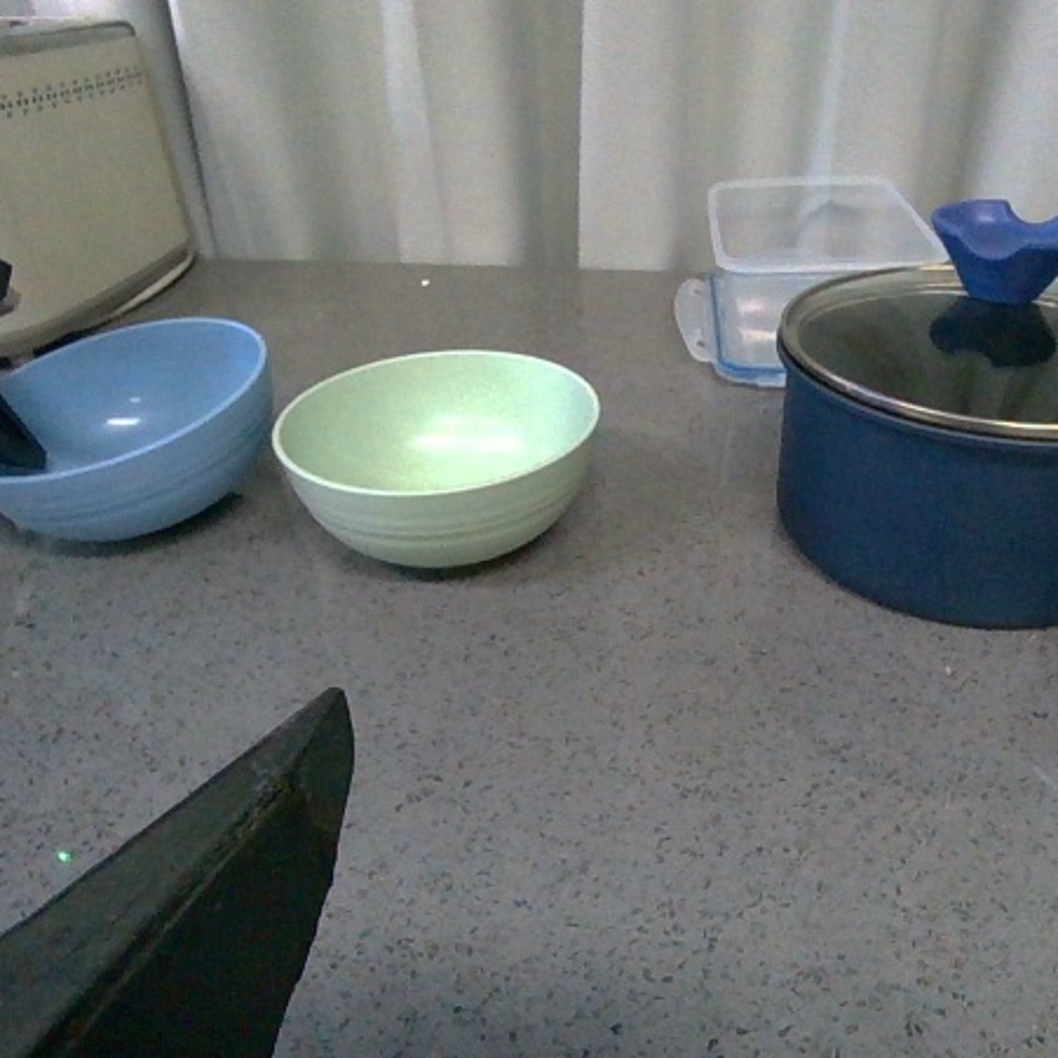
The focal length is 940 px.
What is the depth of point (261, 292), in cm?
69.4
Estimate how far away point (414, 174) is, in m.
0.71
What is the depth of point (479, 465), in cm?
44.0
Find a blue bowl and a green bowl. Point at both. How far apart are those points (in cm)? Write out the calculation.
Blue bowl: at (148, 414), depth ~ 46.0 cm
Green bowl: at (435, 460), depth ~ 43.7 cm
Gap in the image plane ~ 15.0 cm
Depth gap = 46.0 - 43.7 = 2.3 cm
Total distance = sqrt(gap in the image plane**2 + depth gap**2) = sqrt(15.0**2 + 2.3**2) = 15.2 cm
